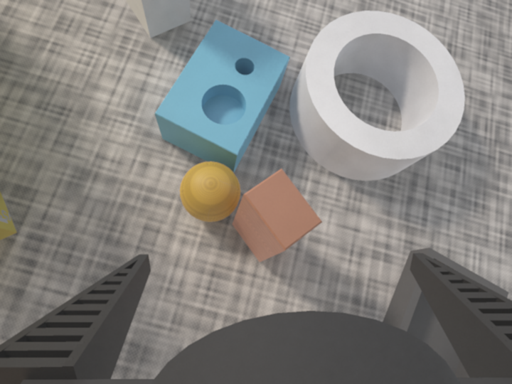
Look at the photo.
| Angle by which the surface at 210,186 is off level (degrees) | 7° |
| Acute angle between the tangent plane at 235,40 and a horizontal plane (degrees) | 0° |
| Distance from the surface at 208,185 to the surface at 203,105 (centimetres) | 6 cm |
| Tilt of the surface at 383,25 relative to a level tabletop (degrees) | 0° |
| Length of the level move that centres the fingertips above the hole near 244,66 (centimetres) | 13 cm |
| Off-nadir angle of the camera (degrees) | 17° |
